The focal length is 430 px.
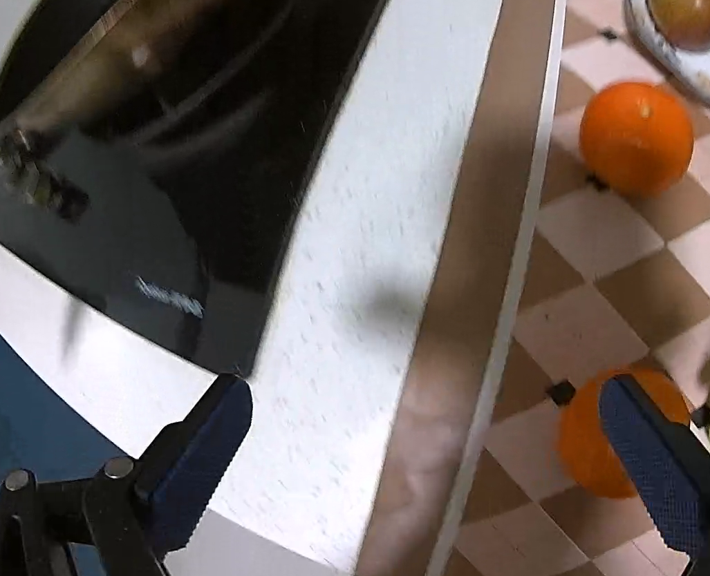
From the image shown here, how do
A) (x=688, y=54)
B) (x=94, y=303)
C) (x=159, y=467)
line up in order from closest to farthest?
(x=159, y=467) < (x=688, y=54) < (x=94, y=303)

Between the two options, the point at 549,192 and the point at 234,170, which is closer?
the point at 549,192

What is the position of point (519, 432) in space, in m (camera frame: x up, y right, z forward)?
(-0.075, 0.080, 0.193)

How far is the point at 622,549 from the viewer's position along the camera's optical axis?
0.160 metres

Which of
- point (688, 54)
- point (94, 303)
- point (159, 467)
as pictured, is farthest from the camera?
point (94, 303)

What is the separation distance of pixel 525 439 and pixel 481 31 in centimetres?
26.1

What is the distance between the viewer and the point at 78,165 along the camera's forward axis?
361 mm

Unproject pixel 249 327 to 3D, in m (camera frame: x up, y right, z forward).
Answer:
(-0.024, -0.064, 0.250)

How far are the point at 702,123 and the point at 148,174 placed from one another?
1.334 feet

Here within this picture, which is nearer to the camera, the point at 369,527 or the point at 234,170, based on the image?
the point at 369,527

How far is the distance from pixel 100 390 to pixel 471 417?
288mm

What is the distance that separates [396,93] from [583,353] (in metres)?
0.196

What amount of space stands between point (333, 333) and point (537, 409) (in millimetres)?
117

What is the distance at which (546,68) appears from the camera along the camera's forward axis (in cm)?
22.2

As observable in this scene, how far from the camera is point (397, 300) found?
8.96 inches

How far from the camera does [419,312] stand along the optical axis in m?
0.222

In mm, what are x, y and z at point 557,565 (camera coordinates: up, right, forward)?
(-153, 99, 171)

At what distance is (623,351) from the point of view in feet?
0.595

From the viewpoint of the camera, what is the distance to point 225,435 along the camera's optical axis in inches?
3.77

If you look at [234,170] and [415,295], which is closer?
[415,295]

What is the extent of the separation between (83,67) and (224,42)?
0.093 meters

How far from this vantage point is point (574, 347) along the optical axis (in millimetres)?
191

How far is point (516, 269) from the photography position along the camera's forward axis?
20.8 centimetres
